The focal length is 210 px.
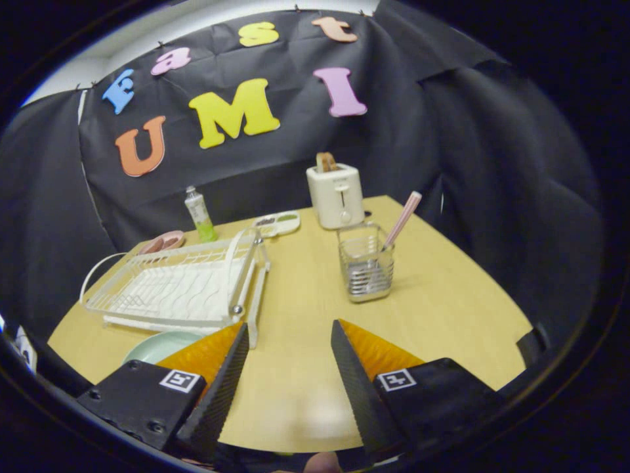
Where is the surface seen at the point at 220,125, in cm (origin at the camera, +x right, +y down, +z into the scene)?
(-37.0, -53.3, 69.0)

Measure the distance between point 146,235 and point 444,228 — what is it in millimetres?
1493

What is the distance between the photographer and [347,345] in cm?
10.5

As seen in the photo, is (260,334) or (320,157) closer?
(260,334)

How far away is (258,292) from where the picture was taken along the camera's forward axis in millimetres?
351

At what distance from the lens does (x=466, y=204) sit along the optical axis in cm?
72.2

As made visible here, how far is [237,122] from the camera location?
700mm

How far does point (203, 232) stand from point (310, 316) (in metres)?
0.500

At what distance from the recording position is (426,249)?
41.7 cm

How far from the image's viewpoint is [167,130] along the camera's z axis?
2.092 ft

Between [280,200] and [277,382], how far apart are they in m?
0.777

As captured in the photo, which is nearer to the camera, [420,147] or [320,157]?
[320,157]

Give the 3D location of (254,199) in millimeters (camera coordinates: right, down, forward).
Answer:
(-246, -178, 841)

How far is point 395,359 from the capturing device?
0.280ft

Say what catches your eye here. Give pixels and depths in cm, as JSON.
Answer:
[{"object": "small bottle", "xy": [199, 214], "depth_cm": 58.9}, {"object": "desk", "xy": [299, 315], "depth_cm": 30.0}, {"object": "tray", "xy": [277, 224], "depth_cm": 67.4}, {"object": "dish rack", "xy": [175, 286], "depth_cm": 39.1}, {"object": "basket", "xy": [366, 269], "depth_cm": 28.9}, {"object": "toaster", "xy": [335, 194], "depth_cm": 53.3}]

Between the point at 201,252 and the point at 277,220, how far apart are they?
0.281 m

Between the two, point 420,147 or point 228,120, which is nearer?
point 228,120

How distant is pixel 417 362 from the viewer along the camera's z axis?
0.257 ft
